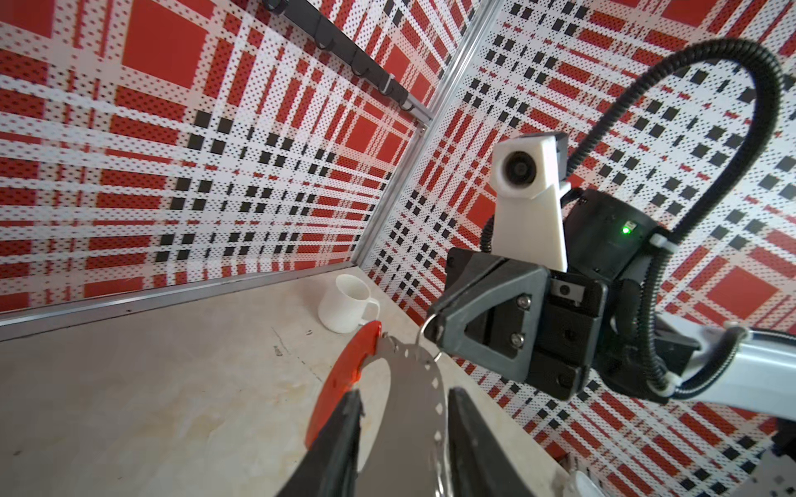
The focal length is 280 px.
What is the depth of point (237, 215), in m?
0.530
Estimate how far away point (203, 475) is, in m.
0.307
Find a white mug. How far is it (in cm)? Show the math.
Position in the image: (346, 299)
Edge pixels: (319, 316), (369, 291)
Apparent span = √((369 - 319)² + (316 - 291)²) = 56 px
Actual span ≈ 11.5 cm
Depth = focal length × actual span / apparent span = 280 × 11.5 / 56 = 57.5 cm
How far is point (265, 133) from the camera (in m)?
0.468
